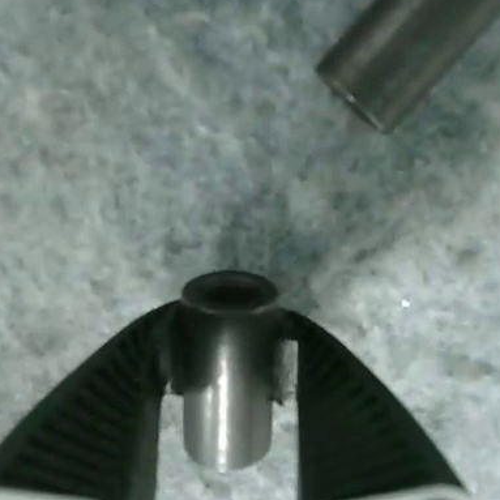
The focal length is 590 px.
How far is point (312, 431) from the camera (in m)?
0.094
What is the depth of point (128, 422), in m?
0.092
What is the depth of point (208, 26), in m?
0.108
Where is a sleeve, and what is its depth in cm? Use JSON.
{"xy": [223, 409], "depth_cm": 10.6}
